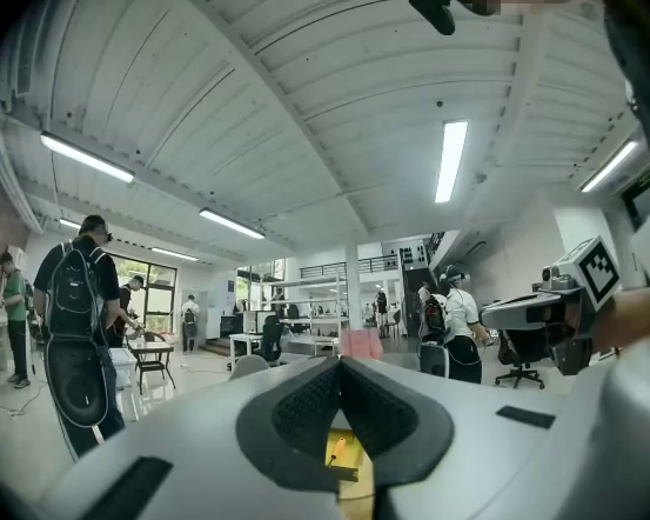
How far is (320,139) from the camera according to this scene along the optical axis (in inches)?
66.01

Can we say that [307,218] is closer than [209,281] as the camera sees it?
Yes

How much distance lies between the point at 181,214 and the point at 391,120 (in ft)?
11.79

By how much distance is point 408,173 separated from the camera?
2084 mm

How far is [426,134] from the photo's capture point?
1489 millimetres

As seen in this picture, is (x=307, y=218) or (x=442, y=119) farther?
(x=307, y=218)

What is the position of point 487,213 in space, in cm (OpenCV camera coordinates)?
(313.1, -95.4, 264.6)

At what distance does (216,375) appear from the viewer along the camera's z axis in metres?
2.72

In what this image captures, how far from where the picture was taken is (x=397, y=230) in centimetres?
348.2

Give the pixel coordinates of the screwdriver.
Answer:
[336, 450]

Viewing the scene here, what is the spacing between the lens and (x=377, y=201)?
2751mm

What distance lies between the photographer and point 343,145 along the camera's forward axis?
174.8cm

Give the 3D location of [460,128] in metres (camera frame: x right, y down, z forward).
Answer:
(1.017, -1.036, 0.983)

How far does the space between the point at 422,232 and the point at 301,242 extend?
2.78 m

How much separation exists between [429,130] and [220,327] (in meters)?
6.40

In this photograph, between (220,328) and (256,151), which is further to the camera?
(220,328)

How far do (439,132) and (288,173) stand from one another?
180.5cm

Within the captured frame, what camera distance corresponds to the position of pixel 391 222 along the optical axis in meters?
3.43
